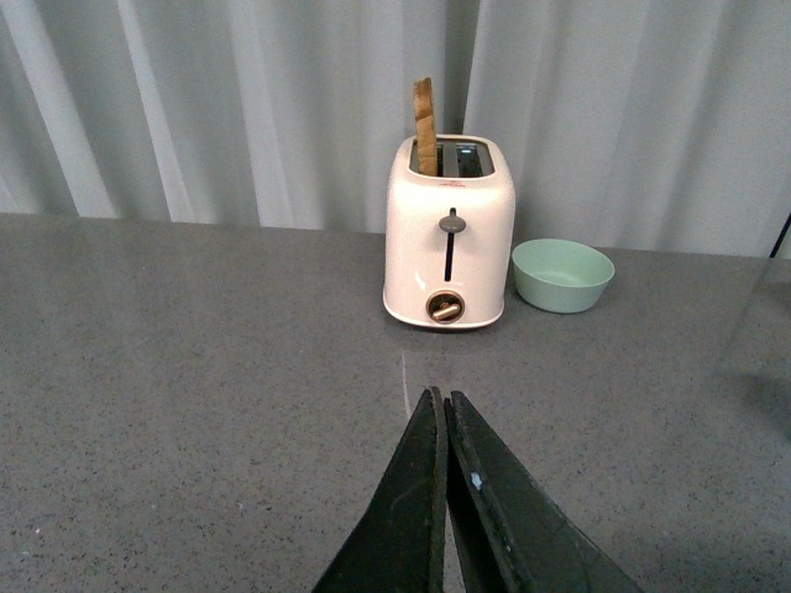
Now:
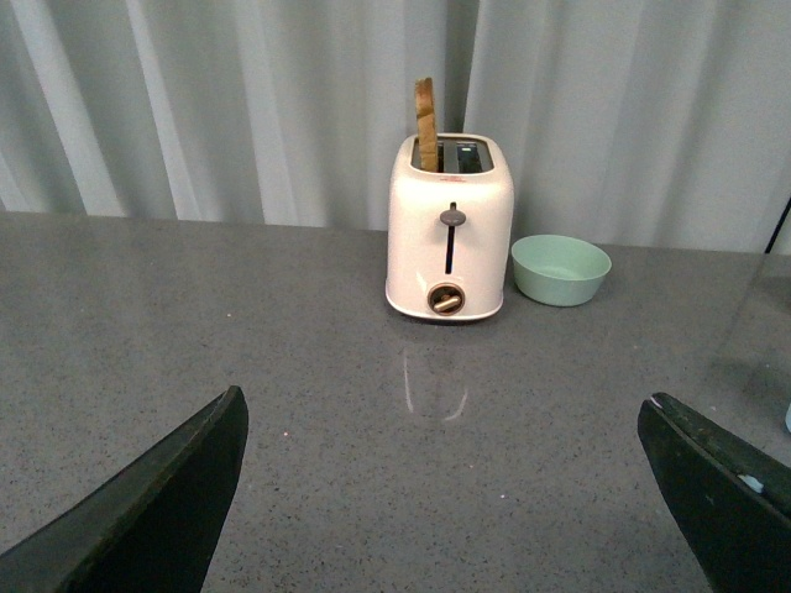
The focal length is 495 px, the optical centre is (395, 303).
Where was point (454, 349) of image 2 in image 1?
[453, 358]
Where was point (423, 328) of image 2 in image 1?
[421, 336]
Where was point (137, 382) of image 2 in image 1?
[126, 393]
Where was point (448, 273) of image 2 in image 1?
[447, 280]
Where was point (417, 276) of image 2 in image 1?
[415, 283]
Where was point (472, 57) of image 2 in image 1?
[472, 57]
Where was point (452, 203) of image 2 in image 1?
[452, 208]
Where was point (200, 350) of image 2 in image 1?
[192, 359]
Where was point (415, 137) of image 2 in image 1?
[414, 139]
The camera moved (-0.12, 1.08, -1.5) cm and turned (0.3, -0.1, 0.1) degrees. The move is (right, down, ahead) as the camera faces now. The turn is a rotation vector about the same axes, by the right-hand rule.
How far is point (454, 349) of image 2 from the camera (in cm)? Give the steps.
In image 1: (453, 358)
Lens distortion: small
With the camera's turn undone = (453, 358) rotated by (-0.3, 0.1, -0.1) degrees = (454, 361)
Shift in y = 361 - 349 = 12 px
Pixels from centre = 361 - 303 = 58 px
Depth = (focal length × move down - pixels from centre × move ahead) / shift = (495 × 1.08 - 58 × (-1.5)) / 12 = (534.6 - (-87)) / 12 = 621.6 / 12 = 51.8 cm
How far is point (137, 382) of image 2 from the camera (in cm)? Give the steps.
In image 1: (126, 393)
Lens distortion: small
With the camera's turn undone = (126, 393) rotated by (-0.3, 0.1, -0.1) degrees = (127, 396)
Shift in y = 396 - 382 = 14 px
Pixels from centre = 396 - 303 = 93 px
Depth = (focal length × move down - pixels from centre × move ahead) / shift = (495 × 1.08 - 93 × (-1.5)) / 14 = (534.6 - (-139.5)) / 14 = 674.1 / 14 = 48.1 cm
